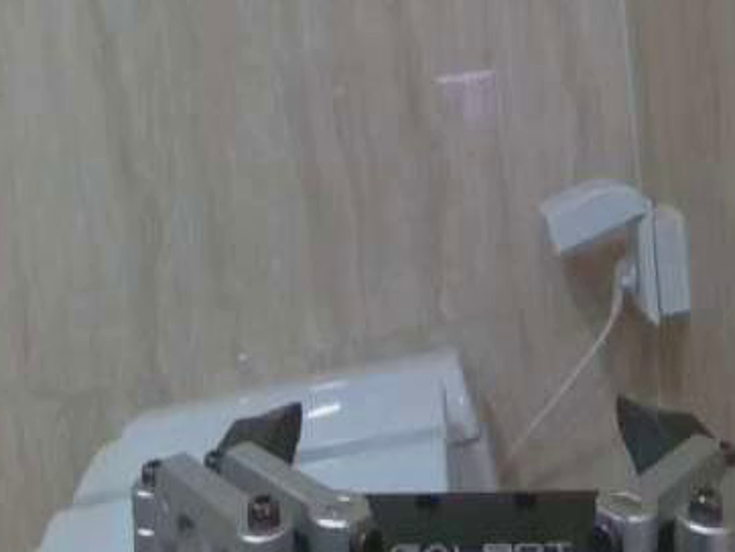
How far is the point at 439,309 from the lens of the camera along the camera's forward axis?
927 millimetres

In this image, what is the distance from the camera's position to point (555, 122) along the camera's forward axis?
88.0cm

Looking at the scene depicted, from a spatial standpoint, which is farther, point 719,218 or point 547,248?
point 547,248

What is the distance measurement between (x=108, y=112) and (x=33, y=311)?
9.54 inches

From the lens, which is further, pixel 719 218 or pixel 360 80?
pixel 360 80

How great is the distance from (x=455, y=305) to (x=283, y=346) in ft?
0.819

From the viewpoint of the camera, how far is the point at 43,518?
1007 millimetres

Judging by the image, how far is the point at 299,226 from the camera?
0.937 meters

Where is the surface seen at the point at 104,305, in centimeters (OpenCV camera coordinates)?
(-37.2, 2.9, 97.9)

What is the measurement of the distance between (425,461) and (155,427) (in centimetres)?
36.5

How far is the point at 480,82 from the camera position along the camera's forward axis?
0.886 m

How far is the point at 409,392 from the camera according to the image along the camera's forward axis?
70.8 cm

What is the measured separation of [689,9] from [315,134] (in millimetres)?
497

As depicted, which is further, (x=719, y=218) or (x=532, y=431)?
(x=532, y=431)

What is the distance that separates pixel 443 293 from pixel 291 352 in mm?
226

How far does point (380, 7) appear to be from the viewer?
88.9cm

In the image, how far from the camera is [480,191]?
90.3 centimetres

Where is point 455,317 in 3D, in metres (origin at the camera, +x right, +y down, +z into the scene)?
(0.126, 0.043, 0.925)

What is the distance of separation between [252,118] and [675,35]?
21.92 inches

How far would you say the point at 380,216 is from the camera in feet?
3.027

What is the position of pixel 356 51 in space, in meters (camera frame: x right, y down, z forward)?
(-0.014, -0.234, 0.901)
